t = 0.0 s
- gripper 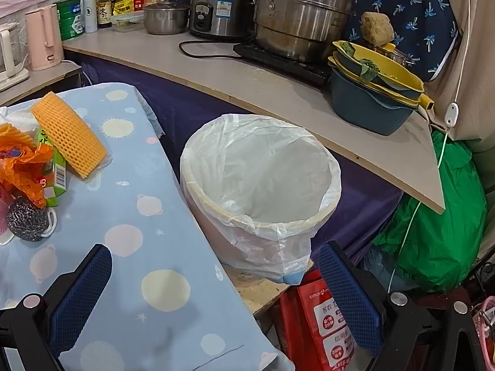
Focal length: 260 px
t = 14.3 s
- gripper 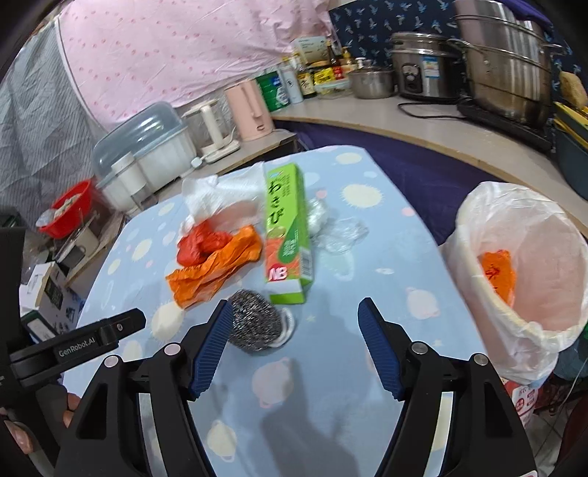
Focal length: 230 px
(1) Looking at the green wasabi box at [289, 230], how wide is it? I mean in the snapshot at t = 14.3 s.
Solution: Maybe 4.8 cm.
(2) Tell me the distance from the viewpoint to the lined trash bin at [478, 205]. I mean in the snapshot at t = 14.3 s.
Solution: The camera is 23.3 cm from the lined trash bin at [478, 205].
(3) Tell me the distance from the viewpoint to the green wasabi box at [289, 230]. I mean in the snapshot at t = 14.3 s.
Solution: The depth is 24.5 cm.
